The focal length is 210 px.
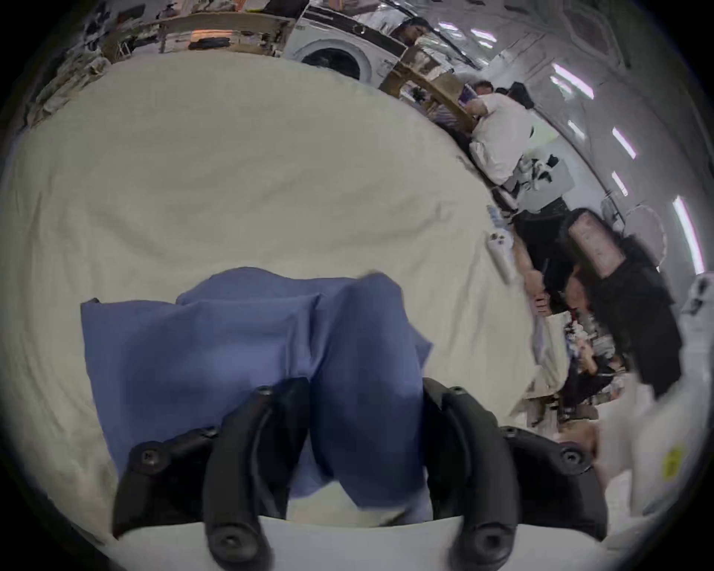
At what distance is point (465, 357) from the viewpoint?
10.01 inches

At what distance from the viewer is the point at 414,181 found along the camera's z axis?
34.8 centimetres

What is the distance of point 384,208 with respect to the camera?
26.5 cm

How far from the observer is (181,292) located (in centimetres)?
11.4

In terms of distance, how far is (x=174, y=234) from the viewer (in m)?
0.124

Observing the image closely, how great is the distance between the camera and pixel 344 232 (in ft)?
0.700

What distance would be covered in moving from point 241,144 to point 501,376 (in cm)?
51.7

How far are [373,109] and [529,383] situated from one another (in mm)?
810

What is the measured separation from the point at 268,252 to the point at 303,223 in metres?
0.047

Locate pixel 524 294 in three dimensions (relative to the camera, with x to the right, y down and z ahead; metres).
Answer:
(0.495, 0.024, 0.501)

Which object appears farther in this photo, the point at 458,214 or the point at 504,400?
the point at 458,214

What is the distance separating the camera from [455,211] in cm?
39.6

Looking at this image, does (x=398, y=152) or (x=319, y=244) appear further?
(x=398, y=152)

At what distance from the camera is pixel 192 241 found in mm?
131

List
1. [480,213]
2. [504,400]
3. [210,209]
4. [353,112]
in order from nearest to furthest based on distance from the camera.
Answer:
[210,209] < [504,400] < [353,112] < [480,213]

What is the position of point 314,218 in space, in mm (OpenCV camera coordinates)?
(-43, -68, 201)

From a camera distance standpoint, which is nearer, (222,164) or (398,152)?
(222,164)

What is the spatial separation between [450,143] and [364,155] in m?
0.761

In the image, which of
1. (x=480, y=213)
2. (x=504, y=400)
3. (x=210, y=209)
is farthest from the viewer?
(x=480, y=213)

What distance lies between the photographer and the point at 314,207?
8.09 inches

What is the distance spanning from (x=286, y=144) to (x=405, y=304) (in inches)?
9.64

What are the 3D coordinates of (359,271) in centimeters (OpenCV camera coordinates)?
(0.2, -1.5, 20.6)

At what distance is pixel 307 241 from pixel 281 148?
0.458 ft
